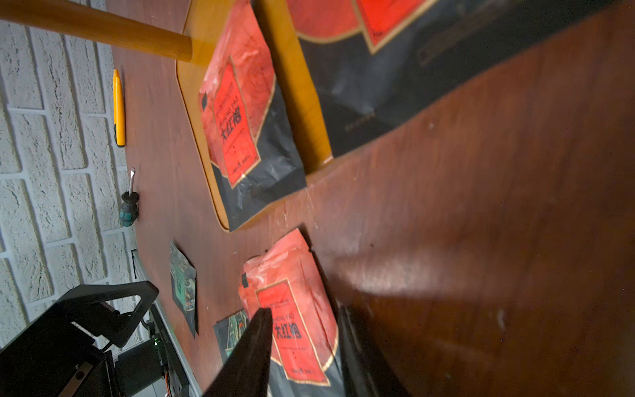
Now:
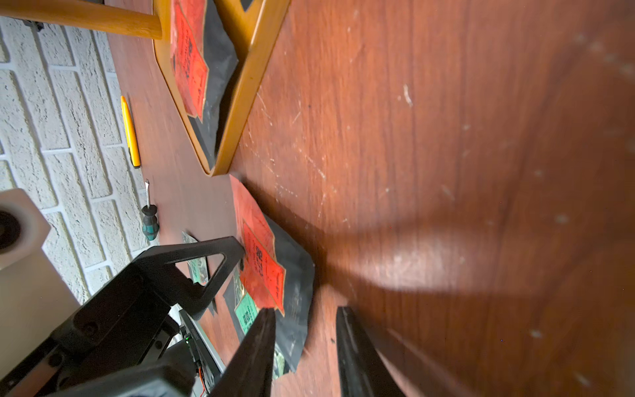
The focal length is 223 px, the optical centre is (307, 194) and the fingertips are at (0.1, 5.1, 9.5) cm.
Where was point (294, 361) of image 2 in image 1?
out of view
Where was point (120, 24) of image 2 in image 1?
[147, 45]
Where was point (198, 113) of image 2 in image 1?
[229, 178]
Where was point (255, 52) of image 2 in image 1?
[322, 169]
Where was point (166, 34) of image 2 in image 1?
[197, 61]
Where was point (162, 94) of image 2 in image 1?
[172, 101]
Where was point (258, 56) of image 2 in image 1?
[323, 171]
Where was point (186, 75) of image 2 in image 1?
[222, 133]
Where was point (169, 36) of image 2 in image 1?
[204, 71]
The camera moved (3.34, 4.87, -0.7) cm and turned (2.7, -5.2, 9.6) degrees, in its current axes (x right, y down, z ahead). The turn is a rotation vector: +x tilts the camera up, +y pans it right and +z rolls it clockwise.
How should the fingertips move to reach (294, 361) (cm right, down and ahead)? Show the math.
Match in image 1: out of view, so can't triangulate
Estimated depth ≈ 13.8 cm
Right of the camera ≈ -0.8 cm
Down from the camera ≈ 9.6 cm
From the fingertips = (right, down, depth) - fingertips = (-0.8, 9.6, 13.8) - (0.1, 5.1, 9.5) = (-0.9, 4.5, 4.3) cm
Would closing now pinch that exact spot? no
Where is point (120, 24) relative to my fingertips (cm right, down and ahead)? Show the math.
Match in image 1: (147, 45)
Lens distortion: small
With the camera's turn undone = (147, 45) rotated by (-2.7, 5.2, -9.6) degrees = (160, 92)
Shift in y = 92 - 24 = 68 px
Pixels from centre = 92 - 194 = -102 px
Depth = (focal length · move down - pixels from centre · move ahead) / shift = (223 · 4.87 - (-102) · (-0.7)) / 68 = (1086.01 - 71.4) / 68 = 1014.61 / 68 = 14.9 cm
Right of the camera ≈ -12.5 cm
Down from the camera ≈ -10.6 cm
From the fingertips = (right, down, depth) - fingertips = (-12.5, -10.6, 14.9) - (0.1, 5.1, 9.5) = (-12.6, -15.7, 5.4) cm
Would closing now pinch that exact spot? no
